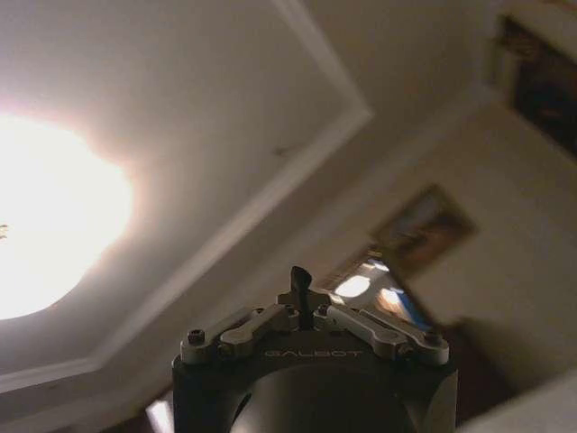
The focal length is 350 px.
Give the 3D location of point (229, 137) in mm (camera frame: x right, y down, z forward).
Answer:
(-360, -535, 2290)

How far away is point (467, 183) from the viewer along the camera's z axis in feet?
10.609

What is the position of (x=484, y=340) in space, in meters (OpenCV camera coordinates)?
(1.704, 1.029, 2.995)

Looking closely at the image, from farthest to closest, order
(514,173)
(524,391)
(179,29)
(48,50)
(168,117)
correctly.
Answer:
1. (514,173)
2. (524,391)
3. (168,117)
4. (179,29)
5. (48,50)

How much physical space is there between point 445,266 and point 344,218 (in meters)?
1.079

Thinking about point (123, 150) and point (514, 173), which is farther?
point (514, 173)

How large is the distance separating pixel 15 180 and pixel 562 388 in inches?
87.71

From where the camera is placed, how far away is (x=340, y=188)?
3518 mm

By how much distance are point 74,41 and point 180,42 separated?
1.449 feet

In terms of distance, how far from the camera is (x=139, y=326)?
338.2 cm

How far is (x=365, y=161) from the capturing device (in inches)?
132.52

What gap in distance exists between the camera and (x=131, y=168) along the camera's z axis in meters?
2.034

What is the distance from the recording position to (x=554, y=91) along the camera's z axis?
256.8 centimetres

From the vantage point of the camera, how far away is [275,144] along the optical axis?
8.573ft

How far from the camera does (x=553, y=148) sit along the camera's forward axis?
2.959m

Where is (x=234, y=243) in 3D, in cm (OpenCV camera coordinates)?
(-44.6, 20.6, 315.4)

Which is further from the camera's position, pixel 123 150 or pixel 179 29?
pixel 123 150

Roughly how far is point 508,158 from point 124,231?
3.214m

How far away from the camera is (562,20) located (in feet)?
6.161

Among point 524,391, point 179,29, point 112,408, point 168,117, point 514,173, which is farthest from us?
point 112,408

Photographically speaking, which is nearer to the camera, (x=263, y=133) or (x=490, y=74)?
(x=263, y=133)

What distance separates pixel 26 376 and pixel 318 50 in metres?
3.574

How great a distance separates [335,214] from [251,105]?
1875 mm
